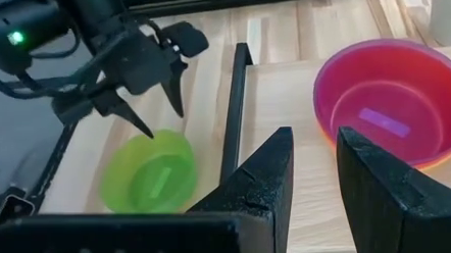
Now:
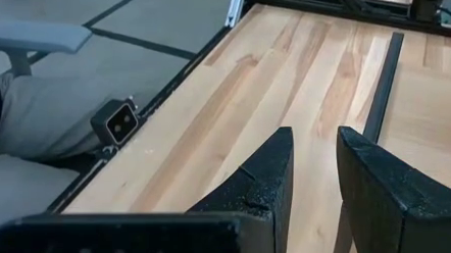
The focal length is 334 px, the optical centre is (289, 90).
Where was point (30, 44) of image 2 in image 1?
out of view
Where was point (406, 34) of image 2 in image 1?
[276, 8]
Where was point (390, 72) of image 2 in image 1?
[238, 91]
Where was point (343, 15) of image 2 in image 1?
[212, 8]
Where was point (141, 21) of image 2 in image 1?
hidden
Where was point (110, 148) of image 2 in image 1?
hidden
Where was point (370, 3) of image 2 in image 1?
out of view
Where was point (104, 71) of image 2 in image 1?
out of view
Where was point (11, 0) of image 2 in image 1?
out of view
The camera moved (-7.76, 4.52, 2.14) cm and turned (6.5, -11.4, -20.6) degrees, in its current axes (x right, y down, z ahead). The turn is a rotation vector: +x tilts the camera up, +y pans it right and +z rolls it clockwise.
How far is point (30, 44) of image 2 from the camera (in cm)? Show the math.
In image 1: out of view, so can't triangulate
Depth ≈ 81.1 cm
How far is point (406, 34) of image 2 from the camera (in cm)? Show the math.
In image 1: (276, 8)
Lens distortion: small
With the camera's turn undone = (276, 8) rotated by (-6.5, 11.4, 20.6) degrees = (364, 58)
Parallax in x = 364 - 406 = -42 px
Pixels from centre = 364 - 289 = 75 px
Depth = (focal length × move right - pixels from centre × move ahead) / parallax = (334 × (-7.76) - 75 × 2.14) / (-42) = (-2591.84 - 160.5) / (-42) = -2752.34 / (-42) = 65.5 cm
